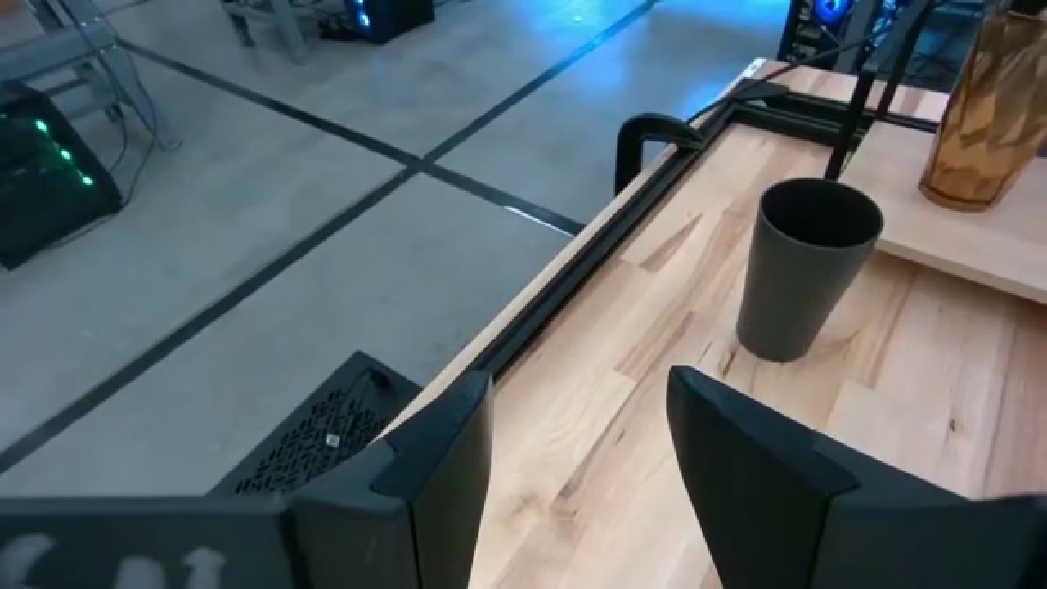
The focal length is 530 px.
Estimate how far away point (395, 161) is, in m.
2.284
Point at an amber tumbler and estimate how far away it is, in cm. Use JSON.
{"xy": [990, 138], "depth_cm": 42.2}
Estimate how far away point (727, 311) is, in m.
0.471
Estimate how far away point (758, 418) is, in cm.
8.0
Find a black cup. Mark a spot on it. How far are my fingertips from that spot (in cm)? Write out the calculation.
Where the fingertips would meet: at (577, 393), depth: about 11.0 cm
Black cup: at (820, 220), depth: about 39.2 cm
Ahead = object depth - fingertip depth = 39.2 - 11.0 = 28.2 cm
Right of the fingertips: about 20.7 cm
Down from the fingertips: about -7.9 cm
Total distance = sqrt(ahead^2 + right^2 + down^2) = sqrt(28.2^2 + 20.7^2 + (-7.9)^2) = 35.9 cm
